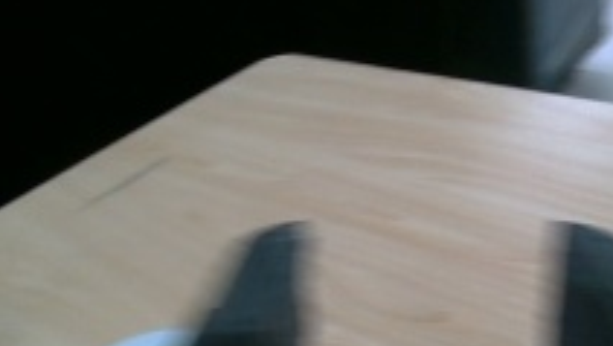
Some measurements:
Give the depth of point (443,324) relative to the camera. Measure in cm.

approx. 30.6 cm

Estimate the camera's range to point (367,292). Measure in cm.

approx. 34.1 cm

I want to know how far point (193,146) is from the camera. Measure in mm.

approx. 547 mm

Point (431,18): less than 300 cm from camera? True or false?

true

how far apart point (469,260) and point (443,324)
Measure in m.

approx. 0.050 m

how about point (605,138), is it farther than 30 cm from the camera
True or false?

true

